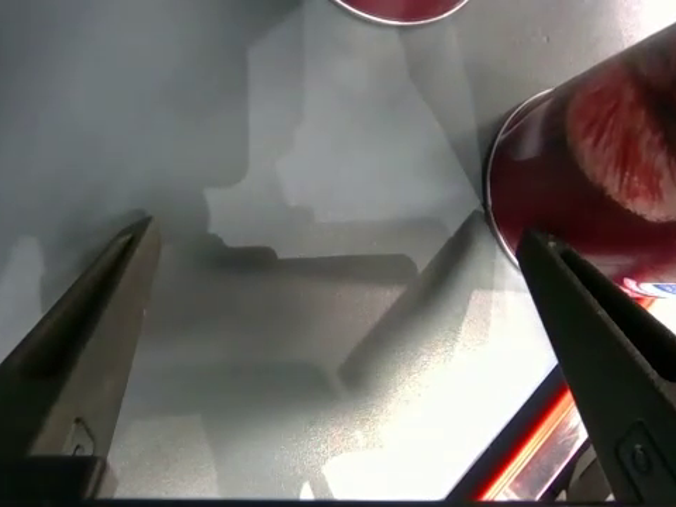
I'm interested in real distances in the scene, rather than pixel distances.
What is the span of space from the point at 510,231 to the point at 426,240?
0.025m

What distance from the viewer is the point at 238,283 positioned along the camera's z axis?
0.131 meters

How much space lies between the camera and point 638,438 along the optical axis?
0.087 meters

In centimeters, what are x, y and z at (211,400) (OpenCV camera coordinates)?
(-3.6, 4.1, 12.8)

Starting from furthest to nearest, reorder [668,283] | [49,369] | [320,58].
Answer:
[320,58]
[668,283]
[49,369]

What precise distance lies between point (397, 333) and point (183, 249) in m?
0.068

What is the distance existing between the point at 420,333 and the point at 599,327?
2.16 inches

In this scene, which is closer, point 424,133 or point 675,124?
point 675,124

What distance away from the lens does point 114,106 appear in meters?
0.125

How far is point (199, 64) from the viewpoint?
0.131 meters

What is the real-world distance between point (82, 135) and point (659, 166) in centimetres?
13.7

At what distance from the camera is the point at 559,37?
6.26 inches

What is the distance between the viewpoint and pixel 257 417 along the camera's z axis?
131 mm

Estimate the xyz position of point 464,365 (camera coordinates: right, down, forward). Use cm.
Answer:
(3.9, 3.5, 14.8)

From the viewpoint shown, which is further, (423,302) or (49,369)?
(423,302)

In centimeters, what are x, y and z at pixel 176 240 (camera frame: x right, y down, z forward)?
(-4.5, -0.4, 12.7)

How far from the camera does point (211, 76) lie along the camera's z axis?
0.431 ft

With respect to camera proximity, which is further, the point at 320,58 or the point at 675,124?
the point at 320,58

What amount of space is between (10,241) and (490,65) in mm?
151

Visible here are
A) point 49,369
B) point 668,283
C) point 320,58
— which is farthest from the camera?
point 320,58

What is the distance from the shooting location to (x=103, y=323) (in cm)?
8.8

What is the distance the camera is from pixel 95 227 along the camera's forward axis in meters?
0.122

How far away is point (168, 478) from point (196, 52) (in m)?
0.119
